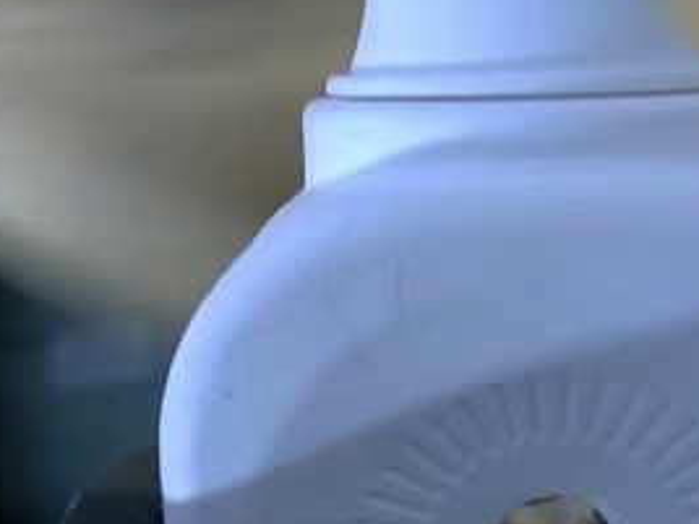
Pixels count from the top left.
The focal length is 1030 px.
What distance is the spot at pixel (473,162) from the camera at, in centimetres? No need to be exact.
7

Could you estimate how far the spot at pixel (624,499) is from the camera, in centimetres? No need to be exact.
7

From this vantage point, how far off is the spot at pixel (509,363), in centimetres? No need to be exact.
7

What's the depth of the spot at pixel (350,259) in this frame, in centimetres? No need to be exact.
7

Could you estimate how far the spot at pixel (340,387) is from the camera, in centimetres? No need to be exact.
7

